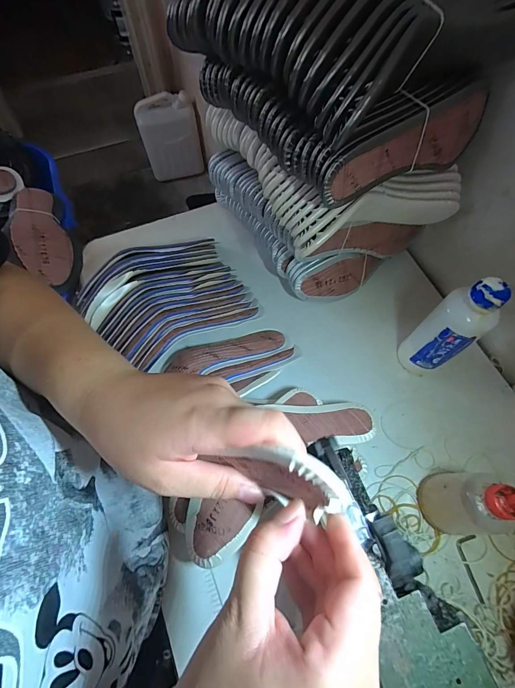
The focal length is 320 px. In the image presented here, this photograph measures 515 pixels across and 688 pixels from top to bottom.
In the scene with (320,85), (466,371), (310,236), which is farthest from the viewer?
(466,371)

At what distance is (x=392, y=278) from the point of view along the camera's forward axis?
509 mm

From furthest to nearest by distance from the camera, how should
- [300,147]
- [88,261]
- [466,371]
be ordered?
[88,261]
[466,371]
[300,147]

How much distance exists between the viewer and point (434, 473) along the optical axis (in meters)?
0.403

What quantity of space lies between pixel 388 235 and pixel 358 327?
13.4cm

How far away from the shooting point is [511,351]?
0.435 meters

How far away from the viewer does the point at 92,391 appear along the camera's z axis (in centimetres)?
20.7

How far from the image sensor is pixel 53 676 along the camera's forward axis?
18.3cm

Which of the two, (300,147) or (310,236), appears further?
(310,236)

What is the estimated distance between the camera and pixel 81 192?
64.60 inches

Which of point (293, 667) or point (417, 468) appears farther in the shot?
point (417, 468)

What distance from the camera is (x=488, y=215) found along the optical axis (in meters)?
0.402

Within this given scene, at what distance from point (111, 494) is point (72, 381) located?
0.496 feet

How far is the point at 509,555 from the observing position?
0.369 m

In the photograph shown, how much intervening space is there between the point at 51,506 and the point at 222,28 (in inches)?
14.06

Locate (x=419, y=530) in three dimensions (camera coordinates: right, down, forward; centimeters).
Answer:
(19.0, 21.9, 37.9)

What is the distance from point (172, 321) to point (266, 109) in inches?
10.35

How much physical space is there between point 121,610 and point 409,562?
216 millimetres

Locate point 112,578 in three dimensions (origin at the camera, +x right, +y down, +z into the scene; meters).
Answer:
(-0.117, 0.190, 0.260)

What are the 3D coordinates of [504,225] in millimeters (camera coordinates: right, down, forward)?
(301, -143, 395)

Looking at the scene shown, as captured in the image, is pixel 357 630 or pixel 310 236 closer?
pixel 357 630

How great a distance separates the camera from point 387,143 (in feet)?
0.939

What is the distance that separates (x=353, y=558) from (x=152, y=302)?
0.381m
